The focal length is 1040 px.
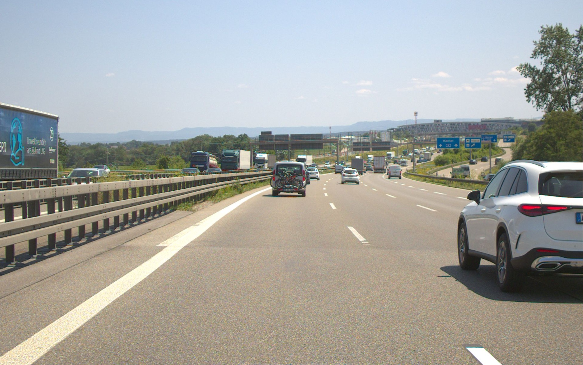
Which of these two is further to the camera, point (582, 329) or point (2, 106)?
point (2, 106)

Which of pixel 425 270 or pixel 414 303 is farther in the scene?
pixel 425 270

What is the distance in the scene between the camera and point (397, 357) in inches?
327

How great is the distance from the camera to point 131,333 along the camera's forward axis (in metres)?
9.48

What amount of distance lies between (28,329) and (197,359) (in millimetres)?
2173

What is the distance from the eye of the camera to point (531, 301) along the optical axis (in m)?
11.7

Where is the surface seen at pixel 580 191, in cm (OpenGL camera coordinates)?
(311, -13, -1110)

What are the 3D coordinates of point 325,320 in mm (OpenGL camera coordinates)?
(350, -1394, -10292)

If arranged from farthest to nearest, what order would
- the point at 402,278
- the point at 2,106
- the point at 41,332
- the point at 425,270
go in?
the point at 2,106, the point at 425,270, the point at 402,278, the point at 41,332

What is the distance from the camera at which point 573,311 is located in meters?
11.3

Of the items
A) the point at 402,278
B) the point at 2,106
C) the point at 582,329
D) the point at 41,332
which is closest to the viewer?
the point at 41,332

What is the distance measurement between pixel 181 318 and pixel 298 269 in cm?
517

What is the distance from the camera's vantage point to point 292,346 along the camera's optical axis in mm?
8819

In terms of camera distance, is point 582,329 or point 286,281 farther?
point 286,281

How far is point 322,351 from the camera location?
28.0 feet

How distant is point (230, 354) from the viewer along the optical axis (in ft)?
27.4

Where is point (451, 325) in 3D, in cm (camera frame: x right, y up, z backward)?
(159, -142, -1020)

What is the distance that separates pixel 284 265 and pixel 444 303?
481 cm

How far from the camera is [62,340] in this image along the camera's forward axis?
29.6 ft

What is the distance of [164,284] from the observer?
13.4 m

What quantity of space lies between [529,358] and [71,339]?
3.91 meters

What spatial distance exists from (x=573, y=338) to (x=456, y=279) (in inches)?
191

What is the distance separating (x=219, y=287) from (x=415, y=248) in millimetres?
7875
